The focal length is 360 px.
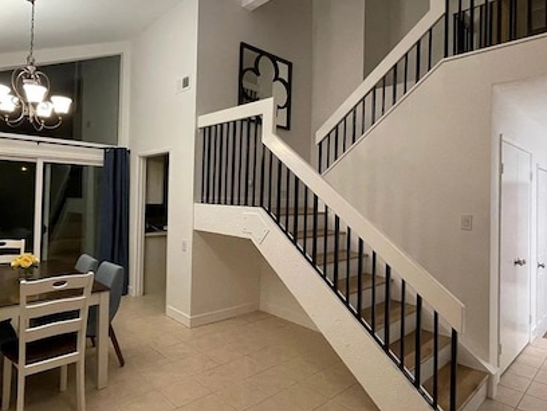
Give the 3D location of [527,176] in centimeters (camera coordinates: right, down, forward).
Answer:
(251, -30, 381)

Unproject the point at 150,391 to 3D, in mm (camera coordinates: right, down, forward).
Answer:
(-955, 1421, 2774)

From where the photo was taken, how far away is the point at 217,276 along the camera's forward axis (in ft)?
14.4

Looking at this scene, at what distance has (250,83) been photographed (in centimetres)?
461

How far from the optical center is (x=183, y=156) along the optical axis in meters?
4.27

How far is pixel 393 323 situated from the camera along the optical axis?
300cm

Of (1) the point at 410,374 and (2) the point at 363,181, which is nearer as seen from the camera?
(1) the point at 410,374

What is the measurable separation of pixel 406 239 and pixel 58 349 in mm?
2934

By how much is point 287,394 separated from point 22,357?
187cm

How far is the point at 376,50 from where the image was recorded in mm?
4974

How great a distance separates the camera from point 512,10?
3.08 meters

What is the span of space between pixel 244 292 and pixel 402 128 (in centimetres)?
273

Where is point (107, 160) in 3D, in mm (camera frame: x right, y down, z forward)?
(-2376, -647, 4971)

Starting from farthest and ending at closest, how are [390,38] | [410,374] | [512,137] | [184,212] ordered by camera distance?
1. [390,38]
2. [184,212]
3. [512,137]
4. [410,374]

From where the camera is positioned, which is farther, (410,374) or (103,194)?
(103,194)

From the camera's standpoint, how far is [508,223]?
3.39m

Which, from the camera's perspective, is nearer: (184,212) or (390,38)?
(184,212)

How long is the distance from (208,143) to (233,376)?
241cm

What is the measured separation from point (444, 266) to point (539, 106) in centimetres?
168

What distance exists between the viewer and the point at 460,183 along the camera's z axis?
3086 mm

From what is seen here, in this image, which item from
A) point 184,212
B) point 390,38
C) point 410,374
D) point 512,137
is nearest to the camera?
point 410,374

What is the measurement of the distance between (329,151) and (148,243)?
2989mm

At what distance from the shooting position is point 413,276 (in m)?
2.28
